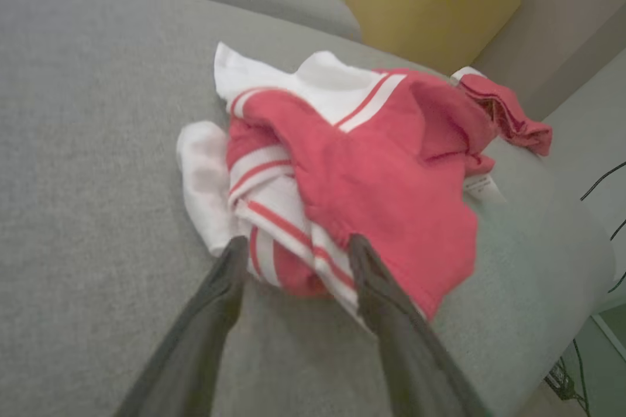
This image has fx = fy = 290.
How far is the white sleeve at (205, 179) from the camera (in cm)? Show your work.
True span ≈ 6.2 cm
Endpoints: (199, 122), (214, 255)
Span in pixels = √((214 - 199)² + (255 - 122)²) = 134 px
Distance from the camera = focal length × true span / span in pixels = 290 × 6.2 / 134 = 13.4 cm
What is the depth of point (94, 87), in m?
0.150
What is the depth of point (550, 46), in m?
0.620
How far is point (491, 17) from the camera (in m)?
0.651
